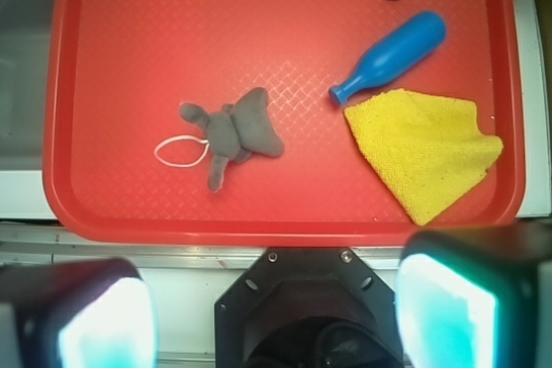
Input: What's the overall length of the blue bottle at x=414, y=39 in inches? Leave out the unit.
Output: 5
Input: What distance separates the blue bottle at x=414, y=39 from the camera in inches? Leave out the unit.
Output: 11
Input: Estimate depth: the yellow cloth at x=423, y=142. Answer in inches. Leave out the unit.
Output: 10
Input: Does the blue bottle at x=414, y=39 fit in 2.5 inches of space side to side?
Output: yep
